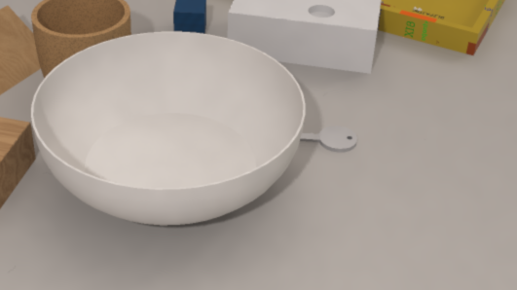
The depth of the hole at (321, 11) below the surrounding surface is 6mm.
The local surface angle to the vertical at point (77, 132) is 46 degrees.
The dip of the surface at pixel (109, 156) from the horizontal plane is 0 degrees.
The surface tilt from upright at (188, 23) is 0 degrees.
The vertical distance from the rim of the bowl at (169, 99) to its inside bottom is 51mm.
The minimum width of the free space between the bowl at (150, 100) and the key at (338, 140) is 25mm.
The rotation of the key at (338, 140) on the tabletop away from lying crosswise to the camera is 16 degrees.
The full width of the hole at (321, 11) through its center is 21mm.
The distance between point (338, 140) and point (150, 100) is 139mm.
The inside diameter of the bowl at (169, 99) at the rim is 170mm.
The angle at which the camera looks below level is 38 degrees.
